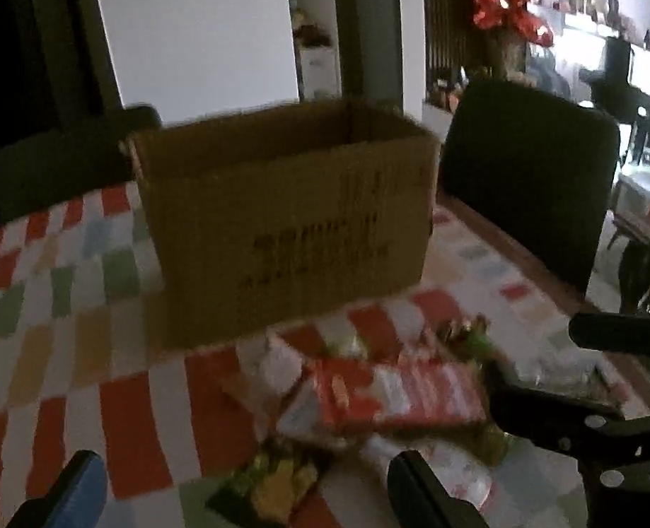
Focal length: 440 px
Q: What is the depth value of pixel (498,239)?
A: It's roughly 19.5 inches from the lens.
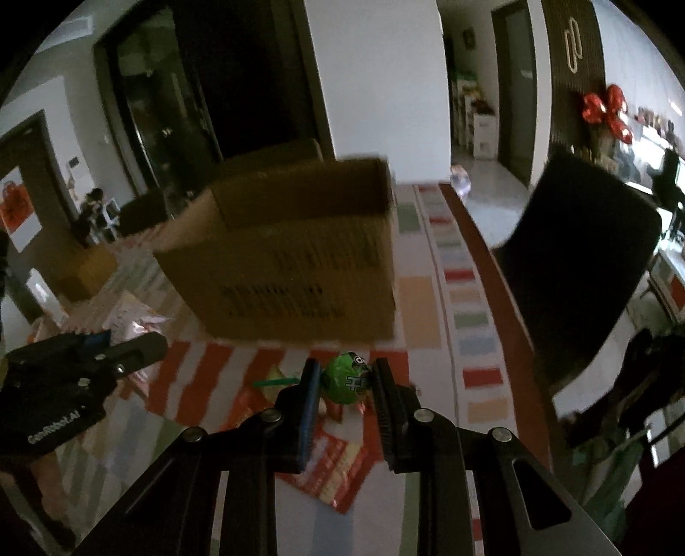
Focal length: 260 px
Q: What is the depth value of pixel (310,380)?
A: It's roughly 3.9 inches from the lens.
